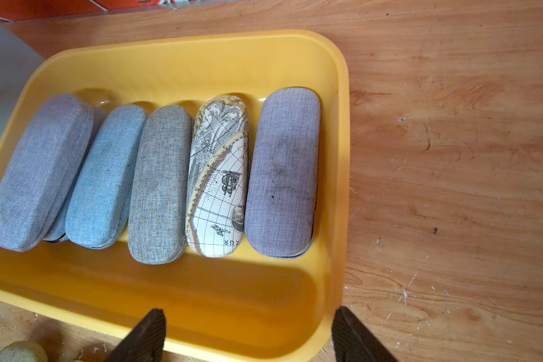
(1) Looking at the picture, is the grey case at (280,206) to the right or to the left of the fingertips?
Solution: Right.
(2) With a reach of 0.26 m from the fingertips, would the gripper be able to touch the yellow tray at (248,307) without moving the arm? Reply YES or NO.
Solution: YES.
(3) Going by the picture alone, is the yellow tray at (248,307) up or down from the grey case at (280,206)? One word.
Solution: Down.
